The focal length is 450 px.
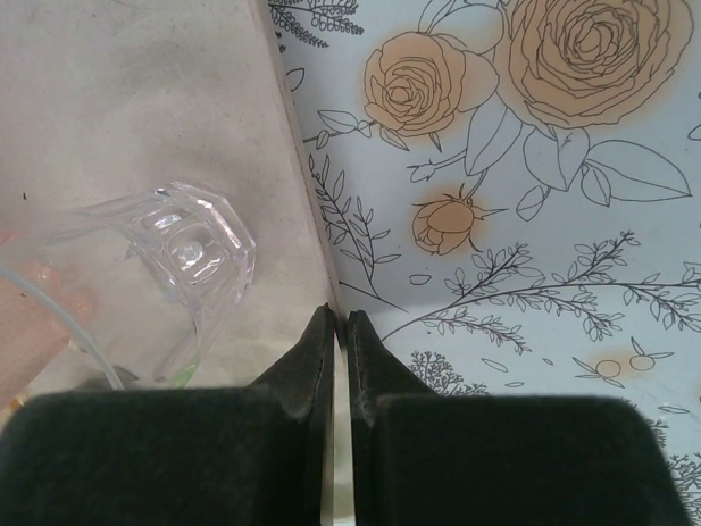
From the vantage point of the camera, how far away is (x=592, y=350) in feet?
0.440

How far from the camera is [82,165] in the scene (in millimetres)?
159

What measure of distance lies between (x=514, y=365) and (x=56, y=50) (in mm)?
179

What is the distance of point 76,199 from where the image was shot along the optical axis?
0.551 ft

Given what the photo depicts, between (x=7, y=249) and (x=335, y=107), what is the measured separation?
0.514 feet

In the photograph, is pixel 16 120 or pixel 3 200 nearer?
pixel 16 120

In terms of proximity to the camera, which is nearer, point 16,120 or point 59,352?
point 16,120

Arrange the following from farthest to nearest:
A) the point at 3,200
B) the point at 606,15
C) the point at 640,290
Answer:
the point at 3,200
the point at 640,290
the point at 606,15

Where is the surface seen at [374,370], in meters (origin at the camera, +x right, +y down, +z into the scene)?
(0.005, 0.022, 0.092)

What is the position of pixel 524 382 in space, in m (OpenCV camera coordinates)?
(0.057, 0.039, 0.147)

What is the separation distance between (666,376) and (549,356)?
1.27 inches

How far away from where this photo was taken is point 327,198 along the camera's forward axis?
0.452 feet

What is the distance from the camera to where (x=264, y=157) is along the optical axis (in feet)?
0.443

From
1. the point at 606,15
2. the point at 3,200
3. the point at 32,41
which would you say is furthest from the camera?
the point at 3,200

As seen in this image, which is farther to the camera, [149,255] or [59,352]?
[59,352]

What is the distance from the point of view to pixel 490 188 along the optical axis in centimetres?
12.2

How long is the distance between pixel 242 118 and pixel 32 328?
129 mm

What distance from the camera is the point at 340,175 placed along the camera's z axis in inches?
5.25

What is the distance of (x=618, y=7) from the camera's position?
0.096 meters

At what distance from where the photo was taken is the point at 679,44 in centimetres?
9.6

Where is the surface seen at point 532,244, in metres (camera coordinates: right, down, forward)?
(0.051, -0.005, 0.125)

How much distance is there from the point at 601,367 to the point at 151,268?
0.521ft

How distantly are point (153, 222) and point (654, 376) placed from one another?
0.559ft
